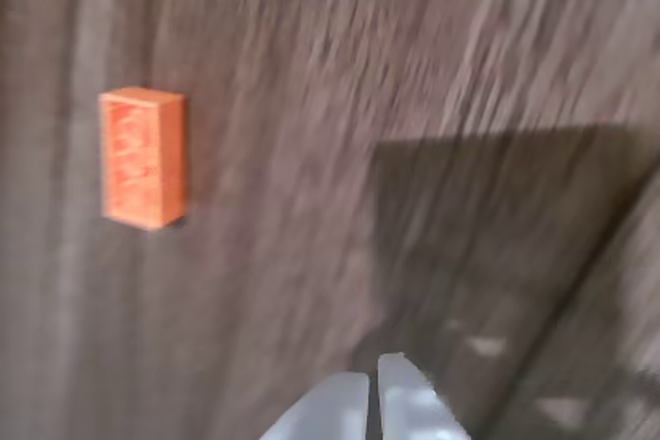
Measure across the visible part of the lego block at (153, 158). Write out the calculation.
Actual size ≈ 2.1 cm
Opposite edges: (101, 159), (185, 158)
Apparent size = √((185 − 101)² + (159 − 158)²) = 84 px
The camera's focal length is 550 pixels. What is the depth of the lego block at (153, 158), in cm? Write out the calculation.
Distance from the camera = focal length × actual size ÷ apparent size = 550 × 2.1 ÷ 84 = 13.8 cm
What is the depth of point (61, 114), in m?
0.157
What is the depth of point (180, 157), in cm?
14.1
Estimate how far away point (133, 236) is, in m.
0.157
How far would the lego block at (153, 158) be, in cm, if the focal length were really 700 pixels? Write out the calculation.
Distance from the camera = focal length × actual size ÷ apparent size = 700 × 2.1 ÷ 84 = 17.5 cm
